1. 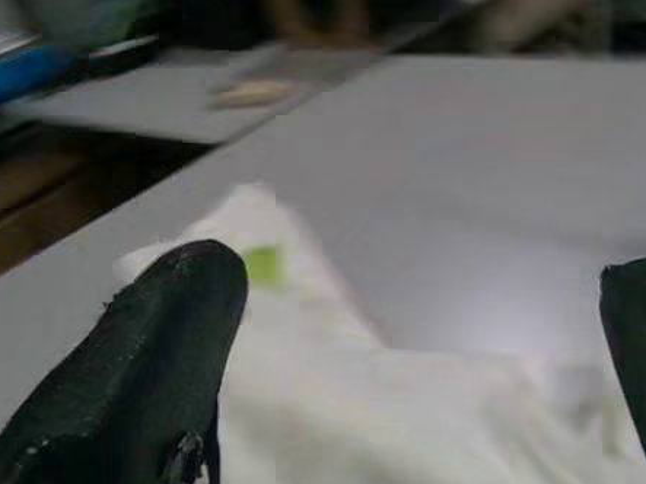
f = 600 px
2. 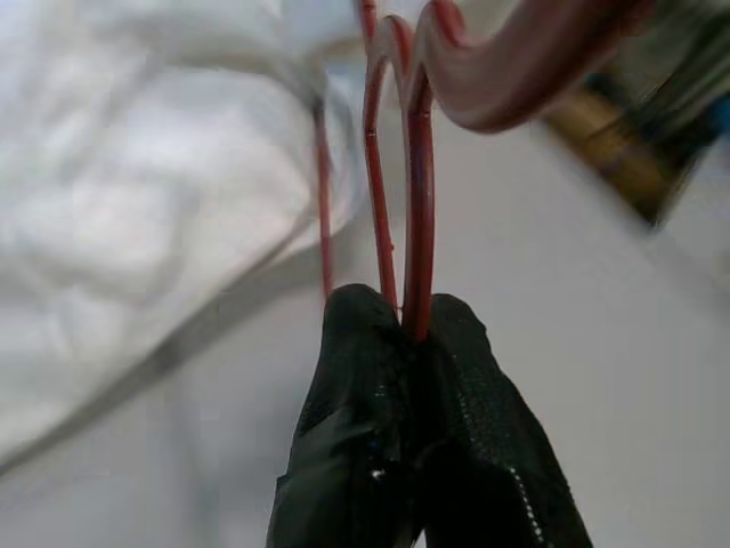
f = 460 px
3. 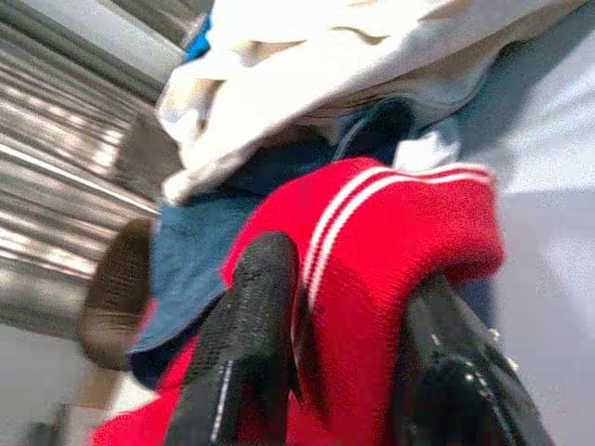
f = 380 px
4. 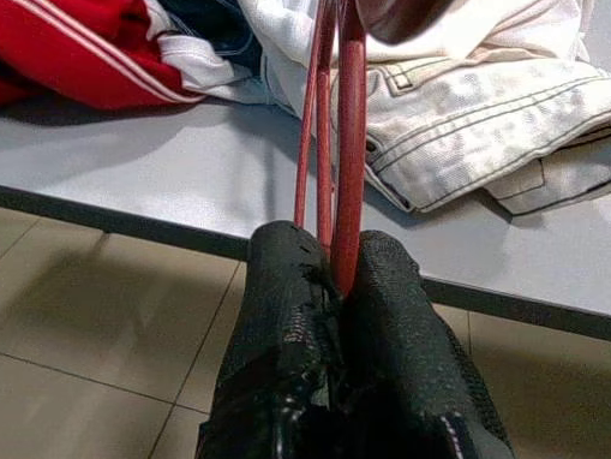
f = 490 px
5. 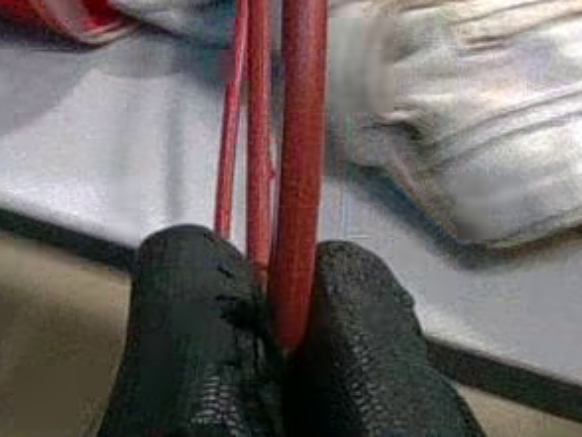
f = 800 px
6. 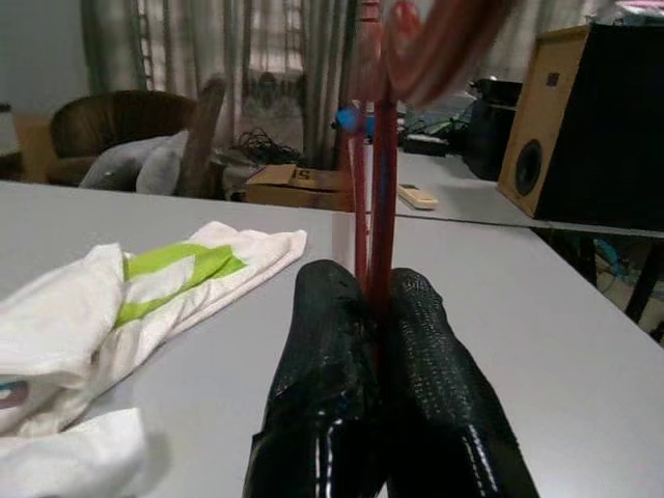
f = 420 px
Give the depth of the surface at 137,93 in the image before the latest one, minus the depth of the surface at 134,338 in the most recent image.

-8.7 centimetres.

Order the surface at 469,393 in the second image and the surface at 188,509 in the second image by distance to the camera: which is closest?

The surface at 469,393 in the second image.

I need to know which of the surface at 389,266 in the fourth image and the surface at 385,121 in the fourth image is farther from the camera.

The surface at 385,121 in the fourth image.

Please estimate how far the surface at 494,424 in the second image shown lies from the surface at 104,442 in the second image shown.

17.2 centimetres.

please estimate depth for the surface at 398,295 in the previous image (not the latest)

8.0 centimetres.

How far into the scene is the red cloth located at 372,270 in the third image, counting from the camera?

7.0 centimetres.

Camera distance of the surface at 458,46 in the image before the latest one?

23.1 centimetres.

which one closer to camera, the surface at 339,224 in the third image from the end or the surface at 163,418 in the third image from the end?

The surface at 339,224 in the third image from the end.

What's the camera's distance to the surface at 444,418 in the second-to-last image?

6.5 centimetres.

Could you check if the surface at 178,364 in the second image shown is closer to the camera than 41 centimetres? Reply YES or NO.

YES.

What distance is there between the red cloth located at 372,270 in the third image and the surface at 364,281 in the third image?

0.2 centimetres.

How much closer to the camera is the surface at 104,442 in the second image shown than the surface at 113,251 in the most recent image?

27.2 centimetres.

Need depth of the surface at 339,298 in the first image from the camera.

42.8 centimetres.

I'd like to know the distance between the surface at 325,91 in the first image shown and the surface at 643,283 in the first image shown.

75.2 centimetres.

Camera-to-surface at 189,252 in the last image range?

52.3 centimetres.

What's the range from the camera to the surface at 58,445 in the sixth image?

24.2 centimetres.

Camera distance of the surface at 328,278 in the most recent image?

8.1 centimetres.

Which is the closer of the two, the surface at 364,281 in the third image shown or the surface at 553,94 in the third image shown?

The surface at 364,281 in the third image shown.

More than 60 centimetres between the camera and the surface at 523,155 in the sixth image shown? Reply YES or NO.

YES.

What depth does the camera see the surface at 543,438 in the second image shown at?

6.3 centimetres.

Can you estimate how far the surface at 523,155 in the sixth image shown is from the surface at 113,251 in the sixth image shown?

73.4 centimetres.

